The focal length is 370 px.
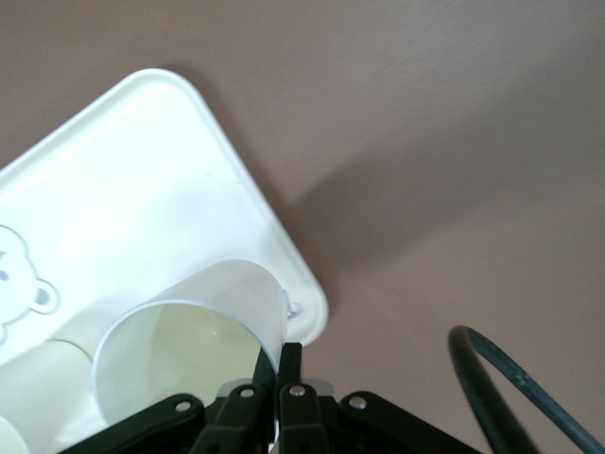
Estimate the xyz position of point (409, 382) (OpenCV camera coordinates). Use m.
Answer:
(0.085, 0.124, 0.292)

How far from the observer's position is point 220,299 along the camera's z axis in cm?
13.9

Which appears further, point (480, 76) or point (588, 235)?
point (588, 235)

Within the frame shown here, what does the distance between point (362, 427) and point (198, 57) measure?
0.765 ft

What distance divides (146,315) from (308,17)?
19.7 cm

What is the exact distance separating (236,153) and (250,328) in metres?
0.15

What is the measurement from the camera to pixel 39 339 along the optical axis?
0.30 meters

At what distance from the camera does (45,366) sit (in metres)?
0.27

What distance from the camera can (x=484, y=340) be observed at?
0.747ft

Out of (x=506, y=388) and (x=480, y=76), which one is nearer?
(x=480, y=76)

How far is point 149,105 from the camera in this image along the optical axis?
24.5cm

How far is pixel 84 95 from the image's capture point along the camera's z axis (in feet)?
0.82

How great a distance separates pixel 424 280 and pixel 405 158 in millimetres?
91

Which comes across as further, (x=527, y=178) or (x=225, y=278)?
(x=527, y=178)

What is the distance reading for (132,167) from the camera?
25.9cm

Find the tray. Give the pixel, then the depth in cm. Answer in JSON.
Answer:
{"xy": [143, 199], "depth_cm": 26.5}

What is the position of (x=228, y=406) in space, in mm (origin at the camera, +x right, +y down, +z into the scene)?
(-23, 54, 110)

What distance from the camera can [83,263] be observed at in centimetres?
28.2
